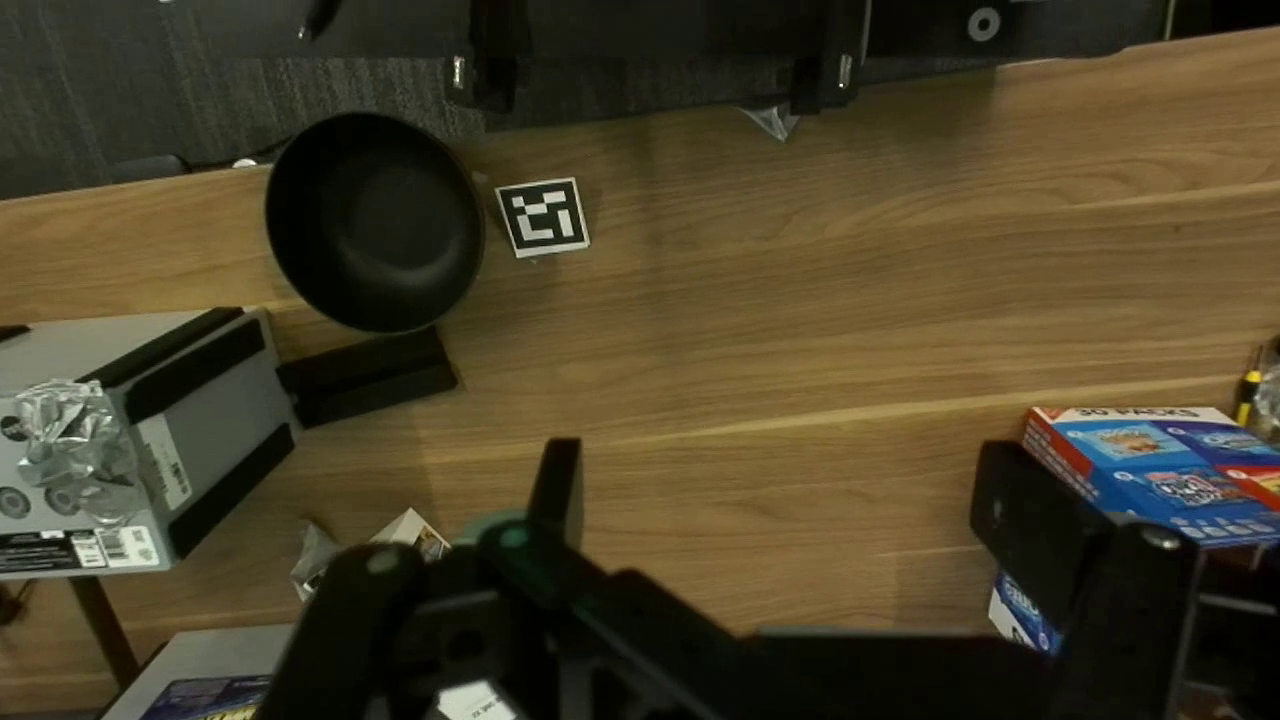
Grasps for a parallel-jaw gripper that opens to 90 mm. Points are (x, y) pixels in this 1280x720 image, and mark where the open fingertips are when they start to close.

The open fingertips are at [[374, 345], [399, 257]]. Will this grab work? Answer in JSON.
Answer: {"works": true}

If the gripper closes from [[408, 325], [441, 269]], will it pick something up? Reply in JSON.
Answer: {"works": false, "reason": "too_narrow"}

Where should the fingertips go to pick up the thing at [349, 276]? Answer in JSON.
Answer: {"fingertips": [[407, 266], [441, 328]]}

